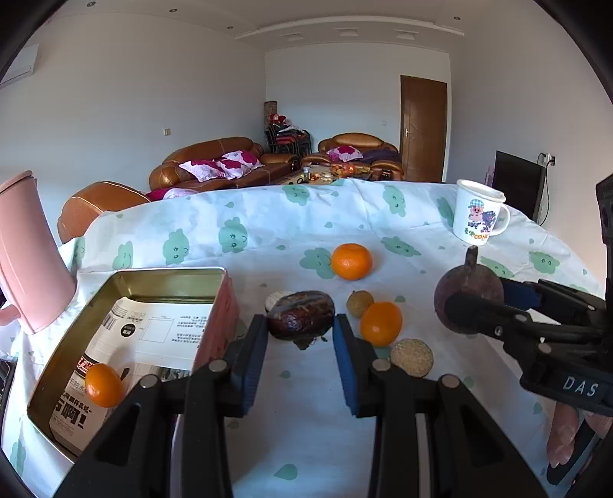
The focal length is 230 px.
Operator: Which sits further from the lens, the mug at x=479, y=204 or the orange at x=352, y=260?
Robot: The mug
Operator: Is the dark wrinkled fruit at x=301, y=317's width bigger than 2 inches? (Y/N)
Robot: N
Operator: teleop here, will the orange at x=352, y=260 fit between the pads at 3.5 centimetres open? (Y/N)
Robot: N
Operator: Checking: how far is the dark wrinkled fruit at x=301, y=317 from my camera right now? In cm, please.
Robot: 11.2 centimetres
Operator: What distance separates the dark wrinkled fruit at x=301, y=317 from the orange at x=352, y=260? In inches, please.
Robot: 5.8 inches
